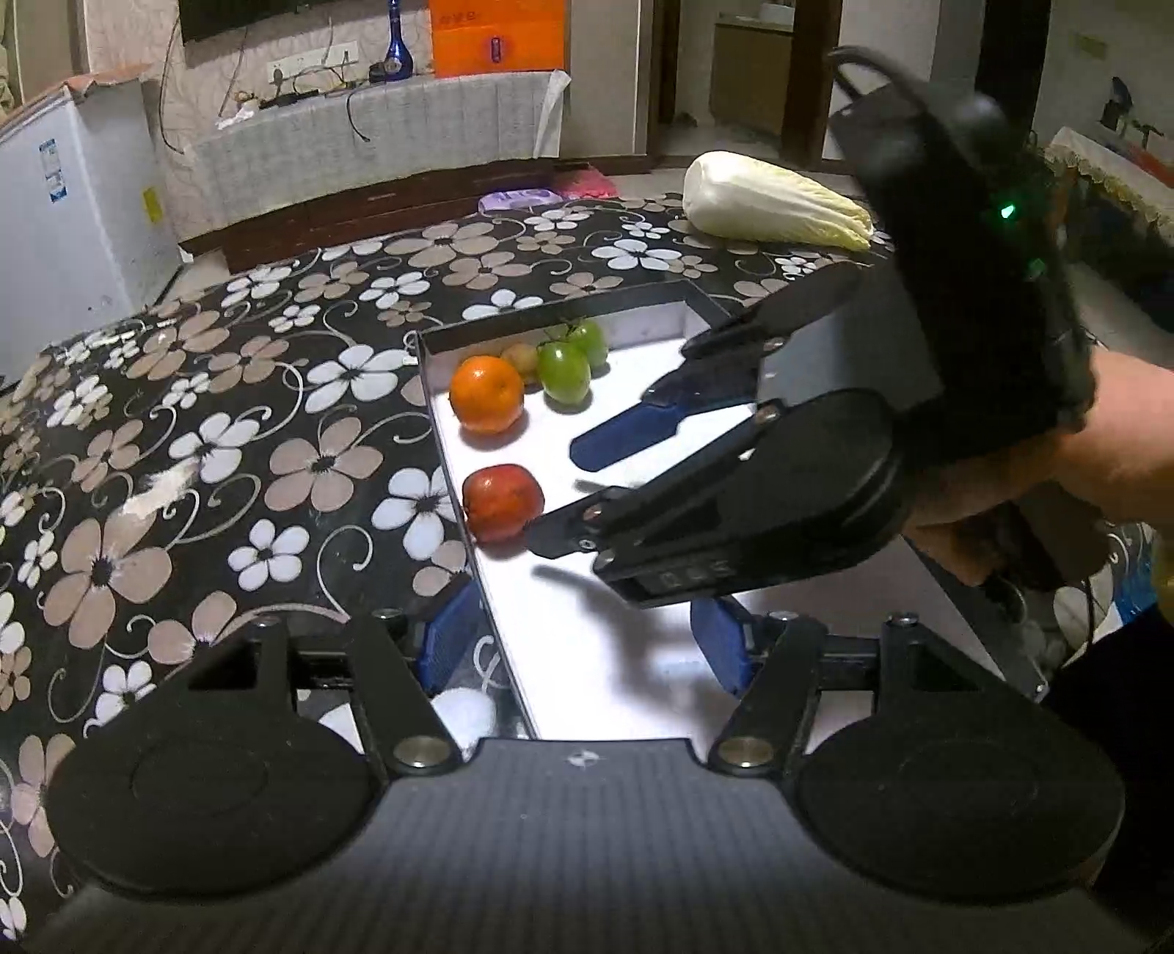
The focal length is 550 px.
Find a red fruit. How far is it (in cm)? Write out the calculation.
Pixel: (505, 501)
Edge pixels: (496, 465), (512, 544)
Span in the image = sqrt((512 - 496)**2 + (544 - 465)**2) = 81 px
True span ~ 3.4 cm
Distance from the camera = focal length * true span / span in the image = 550 * 3.4 / 81 = 23.1 cm
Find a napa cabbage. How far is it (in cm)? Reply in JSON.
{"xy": [775, 200], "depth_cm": 44.4}
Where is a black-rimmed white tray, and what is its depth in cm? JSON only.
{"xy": [588, 632], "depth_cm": 20.9}
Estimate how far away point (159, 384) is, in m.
0.331
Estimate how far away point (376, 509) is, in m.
0.255
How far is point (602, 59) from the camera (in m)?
1.708
